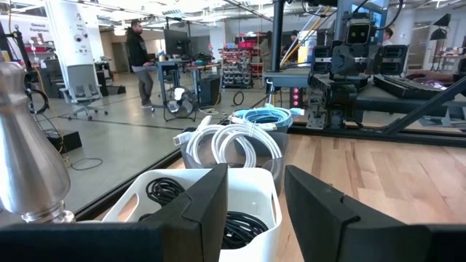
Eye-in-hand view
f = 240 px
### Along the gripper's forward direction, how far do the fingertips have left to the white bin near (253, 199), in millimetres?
173

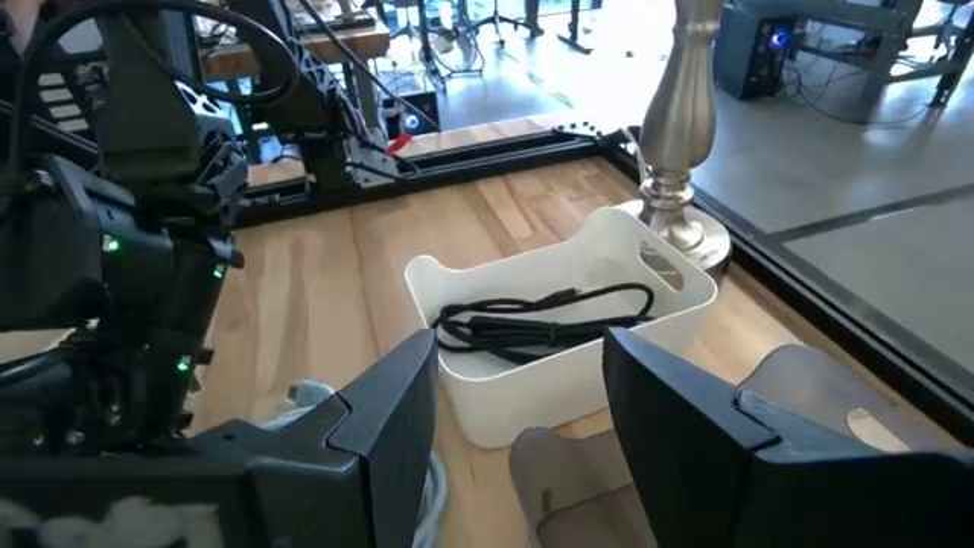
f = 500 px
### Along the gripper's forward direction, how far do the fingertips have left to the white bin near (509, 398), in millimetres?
159

